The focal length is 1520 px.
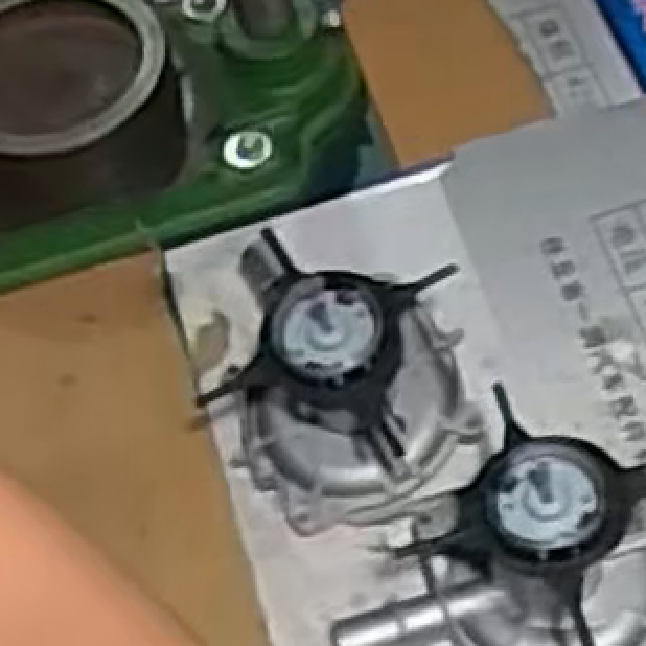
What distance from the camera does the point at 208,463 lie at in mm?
790

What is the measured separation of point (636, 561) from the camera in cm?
67.5

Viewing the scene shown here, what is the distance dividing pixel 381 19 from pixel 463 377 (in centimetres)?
26.5

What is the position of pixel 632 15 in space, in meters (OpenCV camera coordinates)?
(0.183, -0.182, 0.901)

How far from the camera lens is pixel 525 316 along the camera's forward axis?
79.3 cm

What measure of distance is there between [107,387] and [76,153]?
0.124 metres

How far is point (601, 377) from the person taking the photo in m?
0.762

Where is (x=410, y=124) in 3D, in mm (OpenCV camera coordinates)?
(53, -119, 923)

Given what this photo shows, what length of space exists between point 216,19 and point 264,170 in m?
0.099

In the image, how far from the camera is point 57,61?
2.839 feet

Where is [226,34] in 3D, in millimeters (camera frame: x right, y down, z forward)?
(-53, -161, 881)

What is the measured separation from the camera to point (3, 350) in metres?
0.839

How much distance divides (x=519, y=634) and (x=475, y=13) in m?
0.405

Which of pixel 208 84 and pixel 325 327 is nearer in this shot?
pixel 325 327

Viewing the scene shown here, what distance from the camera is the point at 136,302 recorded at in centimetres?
84.6

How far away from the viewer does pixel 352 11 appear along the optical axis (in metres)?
0.935

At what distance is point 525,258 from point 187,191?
185 mm

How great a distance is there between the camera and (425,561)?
0.709 meters

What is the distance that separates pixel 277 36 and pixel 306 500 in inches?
10.53
